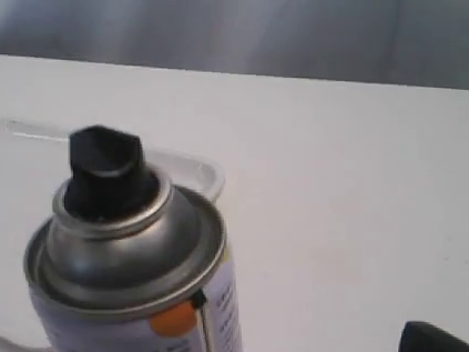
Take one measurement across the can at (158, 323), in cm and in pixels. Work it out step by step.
True size ≈ 5.4 cm
Edges: (55, 350), (238, 304)
Size in pixels = √((238 - 55)² + (350 - 304)²) = 189 px
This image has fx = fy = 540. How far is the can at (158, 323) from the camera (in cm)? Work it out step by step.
Distance from the camera = focal length · true size / size in pixels = 540 · 5.4 / 189 = 15.4 cm
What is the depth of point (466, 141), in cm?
42.4
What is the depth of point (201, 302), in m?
0.141
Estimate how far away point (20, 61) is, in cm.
63.0
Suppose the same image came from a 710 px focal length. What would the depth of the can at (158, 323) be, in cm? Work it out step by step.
Distance from the camera = focal length · true size / size in pixels = 710 · 5.4 / 189 = 20.3 cm
